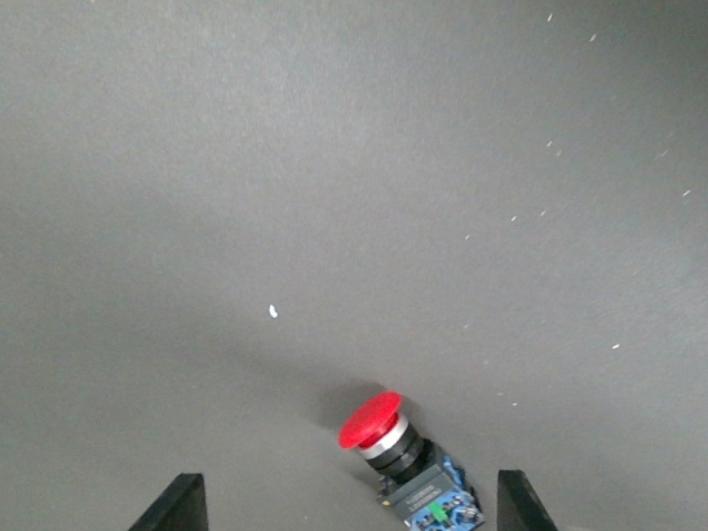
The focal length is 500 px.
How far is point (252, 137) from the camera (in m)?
0.258
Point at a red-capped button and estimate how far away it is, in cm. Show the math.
Position in the image: (374, 420)
Endpoints: (342, 447), (401, 396)
Size in the image = sqrt((401 - 342)^2 + (447 - 396)^2) = 78 px
Real size: about 3.8 cm
Distance = focal length * real size / size in the image = 500 * 3.8 / 78 = 24.4 cm
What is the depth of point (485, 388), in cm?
26.4
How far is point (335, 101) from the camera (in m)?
0.253
